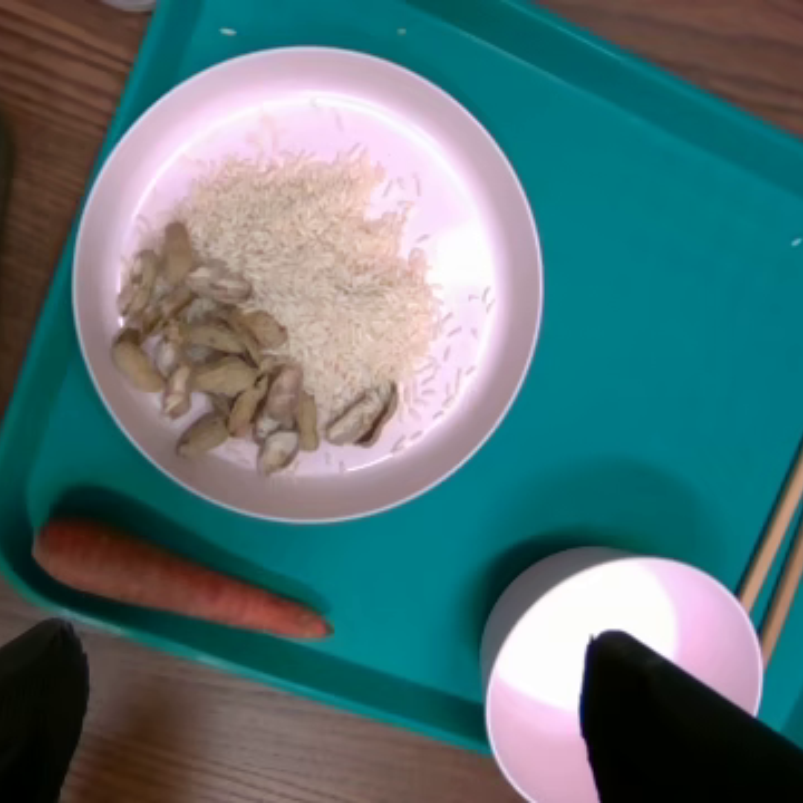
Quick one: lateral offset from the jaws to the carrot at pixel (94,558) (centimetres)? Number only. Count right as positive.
-9.5
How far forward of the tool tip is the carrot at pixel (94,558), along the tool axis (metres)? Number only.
0.159
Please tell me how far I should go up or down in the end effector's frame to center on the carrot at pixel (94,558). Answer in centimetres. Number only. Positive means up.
-10.9
